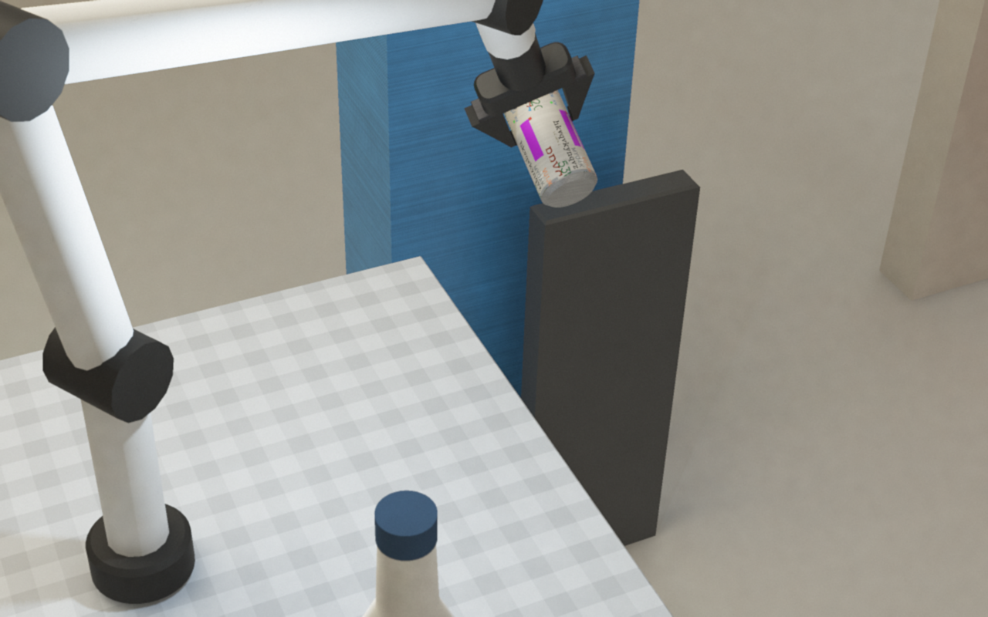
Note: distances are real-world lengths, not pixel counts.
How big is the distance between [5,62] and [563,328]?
1336 millimetres

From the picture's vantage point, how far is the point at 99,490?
102.2 centimetres

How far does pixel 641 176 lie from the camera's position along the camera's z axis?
3.228 meters

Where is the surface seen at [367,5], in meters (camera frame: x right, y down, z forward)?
(-0.083, -0.199, 1.006)

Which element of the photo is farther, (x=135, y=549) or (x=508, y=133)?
(x=508, y=133)

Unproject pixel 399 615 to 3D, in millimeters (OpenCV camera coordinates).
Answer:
(-46, 149, 745)

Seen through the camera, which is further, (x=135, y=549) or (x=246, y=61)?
(x=246, y=61)

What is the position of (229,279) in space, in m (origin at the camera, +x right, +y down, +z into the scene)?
(-0.502, -0.055, 2.913)

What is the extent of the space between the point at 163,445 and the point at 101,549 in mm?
147

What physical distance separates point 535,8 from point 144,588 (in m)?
0.510

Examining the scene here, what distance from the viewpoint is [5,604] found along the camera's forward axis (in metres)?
1.061

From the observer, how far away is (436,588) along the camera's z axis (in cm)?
74.9

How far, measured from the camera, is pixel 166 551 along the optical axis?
1.056 metres

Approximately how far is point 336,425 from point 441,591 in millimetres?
191

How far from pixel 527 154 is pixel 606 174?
0.741 metres

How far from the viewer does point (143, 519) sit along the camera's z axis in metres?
1.033

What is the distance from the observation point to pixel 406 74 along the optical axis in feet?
6.081

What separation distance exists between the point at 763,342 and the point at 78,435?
180.4cm

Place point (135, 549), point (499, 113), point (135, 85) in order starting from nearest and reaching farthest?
point (135, 549), point (499, 113), point (135, 85)

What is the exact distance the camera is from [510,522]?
113.3 cm

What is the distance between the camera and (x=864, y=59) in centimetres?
364.7

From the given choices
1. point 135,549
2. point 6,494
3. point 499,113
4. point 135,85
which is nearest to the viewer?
point 135,549

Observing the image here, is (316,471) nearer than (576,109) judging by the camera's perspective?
Yes
